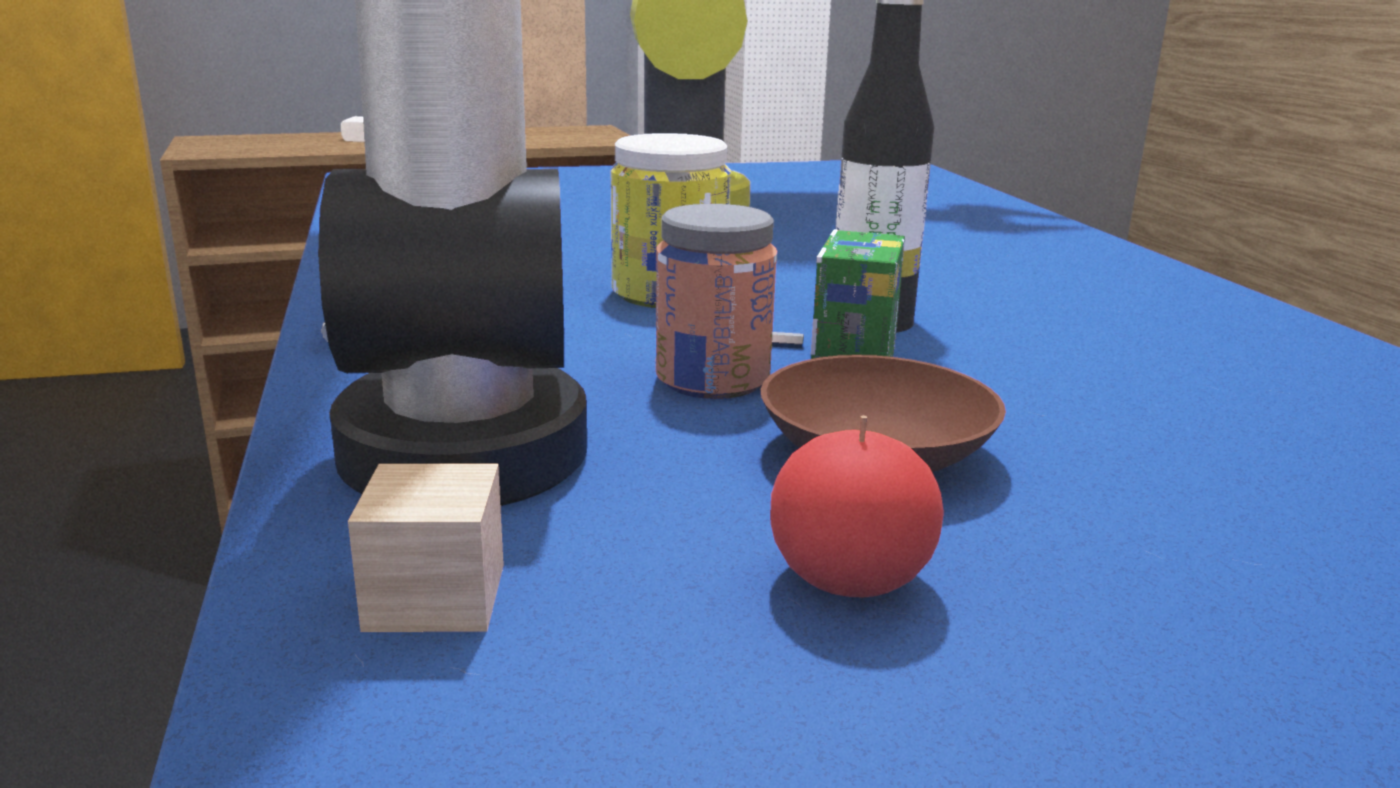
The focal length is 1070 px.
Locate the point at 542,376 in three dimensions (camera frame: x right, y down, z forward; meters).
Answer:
(-0.082, -0.009, 0.552)

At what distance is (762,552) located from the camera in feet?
1.51

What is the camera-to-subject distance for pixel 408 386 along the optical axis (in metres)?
0.49

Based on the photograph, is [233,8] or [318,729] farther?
[233,8]

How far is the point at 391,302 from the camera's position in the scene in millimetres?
458

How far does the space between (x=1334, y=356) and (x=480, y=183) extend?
0.58 m

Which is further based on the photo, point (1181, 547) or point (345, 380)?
point (345, 380)

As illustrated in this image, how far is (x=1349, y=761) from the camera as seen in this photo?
34.7 centimetres

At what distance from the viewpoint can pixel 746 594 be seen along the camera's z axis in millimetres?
430

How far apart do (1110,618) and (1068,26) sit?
12.360ft

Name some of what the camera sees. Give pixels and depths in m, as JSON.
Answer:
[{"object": "bottle", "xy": [890, 145], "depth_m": 0.689}, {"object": "block", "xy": [427, 548], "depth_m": 0.388}]

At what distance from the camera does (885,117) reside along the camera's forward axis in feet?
2.25

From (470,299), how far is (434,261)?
0.072 feet

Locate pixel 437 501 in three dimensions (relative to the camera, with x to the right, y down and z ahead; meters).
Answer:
(-0.098, 0.040, 0.398)

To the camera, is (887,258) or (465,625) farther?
(887,258)

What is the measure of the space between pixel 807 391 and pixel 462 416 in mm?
193

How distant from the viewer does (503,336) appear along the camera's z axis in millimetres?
475

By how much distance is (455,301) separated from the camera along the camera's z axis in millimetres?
462
